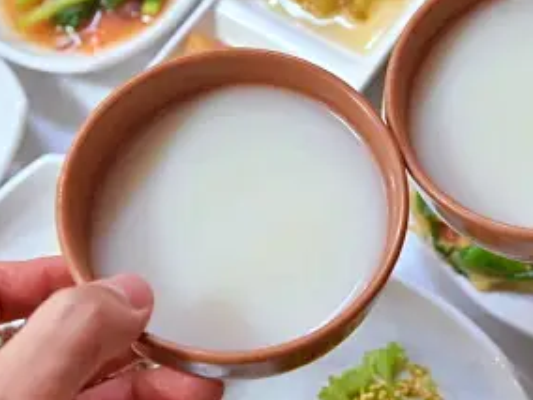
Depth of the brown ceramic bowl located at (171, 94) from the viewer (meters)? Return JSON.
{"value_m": 0.543}
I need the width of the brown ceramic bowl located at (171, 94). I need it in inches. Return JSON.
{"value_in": 4.7}
